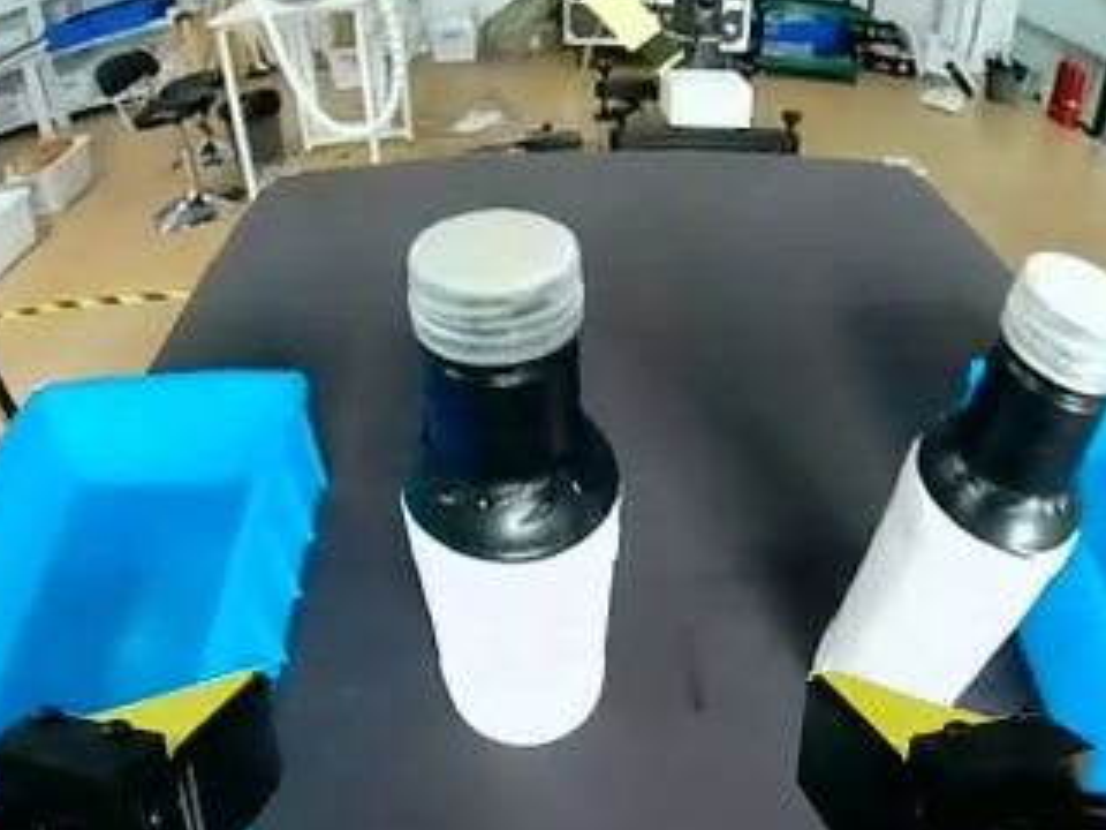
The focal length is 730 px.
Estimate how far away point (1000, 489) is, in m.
0.18
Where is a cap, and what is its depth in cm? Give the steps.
Position in the image: (492, 278)
Opposite edges: (409, 287), (582, 287)
Size in the image = 582 − 409 = 173 px
Real size ≈ 3.7 cm
Depth = focal length × real size / size in the image = 730 × 3.7 / 173 = 15.6 cm
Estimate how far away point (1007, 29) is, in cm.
365.9
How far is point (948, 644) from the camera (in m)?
0.21
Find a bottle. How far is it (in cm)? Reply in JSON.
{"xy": [983, 510], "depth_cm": 18.3}
